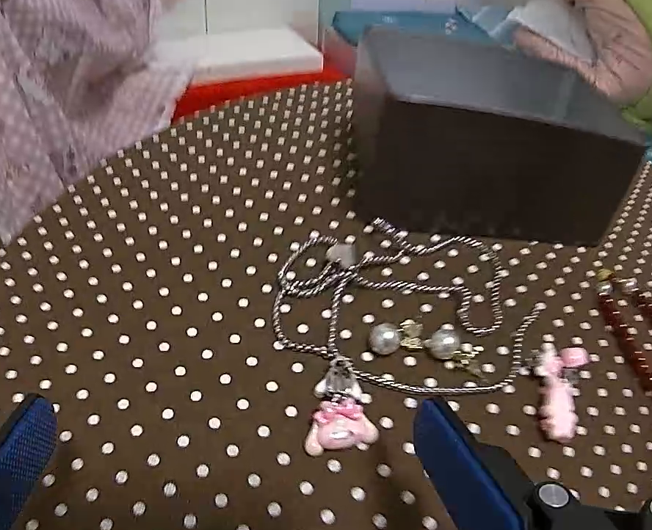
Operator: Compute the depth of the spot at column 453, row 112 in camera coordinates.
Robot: 16.9 centimeters
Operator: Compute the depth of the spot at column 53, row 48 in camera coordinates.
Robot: 62.0 centimeters
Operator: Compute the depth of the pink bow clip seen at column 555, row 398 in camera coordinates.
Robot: 15.0 centimeters
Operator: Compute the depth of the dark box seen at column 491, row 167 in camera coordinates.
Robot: 18.8 centimeters
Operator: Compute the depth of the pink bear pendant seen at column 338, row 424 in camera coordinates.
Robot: 13.9 centimeters
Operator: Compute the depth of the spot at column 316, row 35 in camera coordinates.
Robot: 141.3 centimeters
